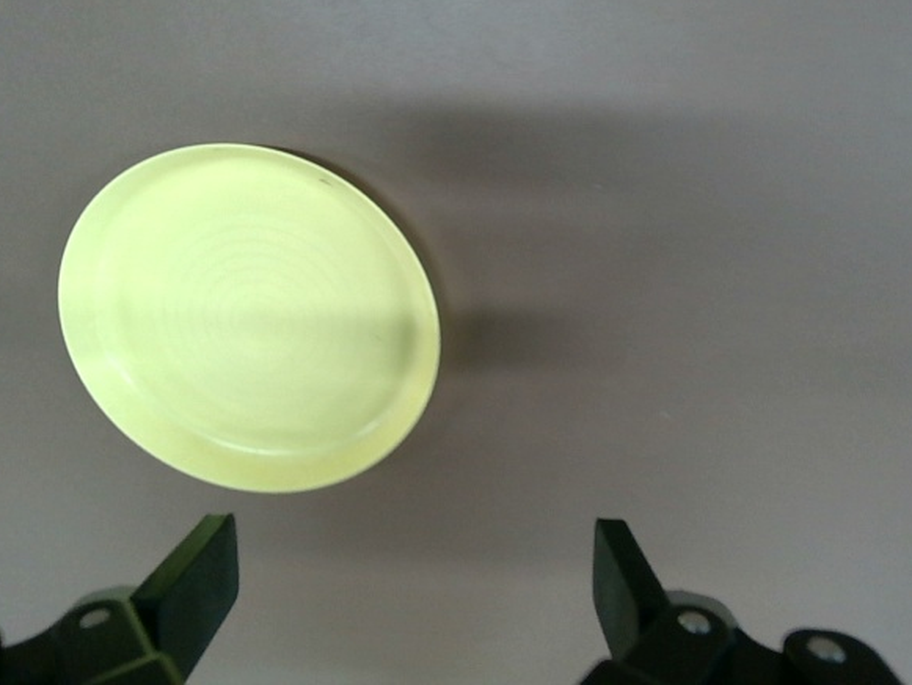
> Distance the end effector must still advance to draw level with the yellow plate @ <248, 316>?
The yellow plate @ <248, 316>: 0.149 meters.
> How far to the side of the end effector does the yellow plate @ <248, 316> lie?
0.095 meters left.
